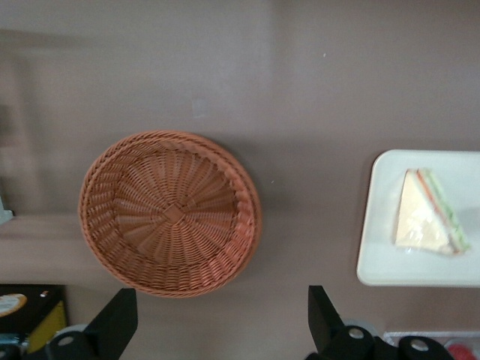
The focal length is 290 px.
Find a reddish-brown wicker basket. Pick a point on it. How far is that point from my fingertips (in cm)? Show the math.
Where the fingertips would meet: pixel (220, 277), depth: about 16.3 cm
Reddish-brown wicker basket: pixel (169, 208), depth: about 51.7 cm
Forward = object depth - fingertip depth = 51.7 - 16.3 = 35.4 cm
Right of the fingertips: about -11.8 cm
Down from the fingertips: about -1.0 cm
Straight-line distance = sqrt(forward^2 + right^2 + down^2) = sqrt(35.4^2 + (-11.8)^2 + (-1.0)^2) = 37.3 cm
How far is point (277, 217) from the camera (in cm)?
53.8
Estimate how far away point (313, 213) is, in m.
0.537
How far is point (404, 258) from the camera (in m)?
0.562
